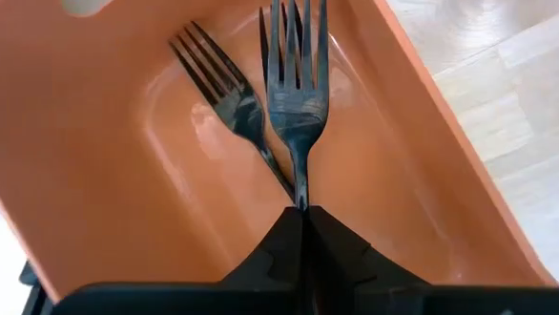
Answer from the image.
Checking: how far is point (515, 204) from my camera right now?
About 5.7 in
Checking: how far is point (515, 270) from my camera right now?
About 4.4 in
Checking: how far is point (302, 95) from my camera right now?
About 4.4 in
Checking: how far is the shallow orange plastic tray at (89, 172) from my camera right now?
About 5.3 in
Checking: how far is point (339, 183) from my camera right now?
About 6.3 in
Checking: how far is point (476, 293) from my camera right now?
About 1.4 in
